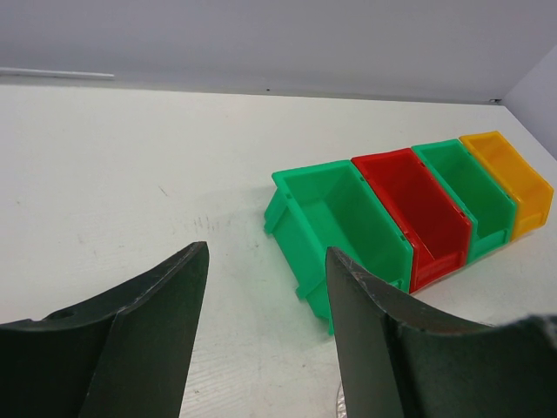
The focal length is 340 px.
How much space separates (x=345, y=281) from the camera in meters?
0.10

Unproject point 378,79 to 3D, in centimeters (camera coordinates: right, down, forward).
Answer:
(21.5, -28.3, 72.3)

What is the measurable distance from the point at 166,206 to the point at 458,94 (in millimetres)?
798

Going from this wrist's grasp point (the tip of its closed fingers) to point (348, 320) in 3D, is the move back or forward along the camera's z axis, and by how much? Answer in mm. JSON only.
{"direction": "back", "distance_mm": 49}

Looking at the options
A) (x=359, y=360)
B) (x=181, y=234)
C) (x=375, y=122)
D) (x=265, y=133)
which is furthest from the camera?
(x=375, y=122)

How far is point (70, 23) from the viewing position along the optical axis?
447mm

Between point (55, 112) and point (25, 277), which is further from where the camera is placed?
point (55, 112)

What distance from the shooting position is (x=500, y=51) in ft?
2.54

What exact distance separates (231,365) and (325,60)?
54.5cm

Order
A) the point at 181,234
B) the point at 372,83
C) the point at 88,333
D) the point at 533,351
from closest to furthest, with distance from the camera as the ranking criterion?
the point at 533,351 → the point at 88,333 → the point at 181,234 → the point at 372,83

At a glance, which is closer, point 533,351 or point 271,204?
point 533,351

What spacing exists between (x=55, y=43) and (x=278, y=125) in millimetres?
332

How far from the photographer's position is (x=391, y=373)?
0.06m

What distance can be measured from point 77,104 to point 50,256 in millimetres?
227

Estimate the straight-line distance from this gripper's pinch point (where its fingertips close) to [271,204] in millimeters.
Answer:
265

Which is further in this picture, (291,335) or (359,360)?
(291,335)

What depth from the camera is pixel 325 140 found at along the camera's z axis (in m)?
0.58

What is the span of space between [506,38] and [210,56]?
65.4cm

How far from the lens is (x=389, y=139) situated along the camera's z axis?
63.8 cm

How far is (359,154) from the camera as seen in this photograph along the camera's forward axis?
0.58 m

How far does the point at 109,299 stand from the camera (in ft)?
0.28

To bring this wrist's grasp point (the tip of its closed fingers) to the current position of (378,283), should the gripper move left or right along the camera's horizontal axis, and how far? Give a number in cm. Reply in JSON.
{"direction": "right", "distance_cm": 3.4}

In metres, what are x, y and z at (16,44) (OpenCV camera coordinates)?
(-0.344, -0.222, 0.447)

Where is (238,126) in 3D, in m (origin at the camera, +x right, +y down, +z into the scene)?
(-0.058, -0.133, 0.529)

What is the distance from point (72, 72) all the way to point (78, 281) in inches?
13.07

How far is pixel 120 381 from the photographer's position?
2.79 inches

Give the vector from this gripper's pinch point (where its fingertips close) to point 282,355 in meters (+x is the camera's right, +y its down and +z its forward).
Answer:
(0.011, 0.131, 0.206)
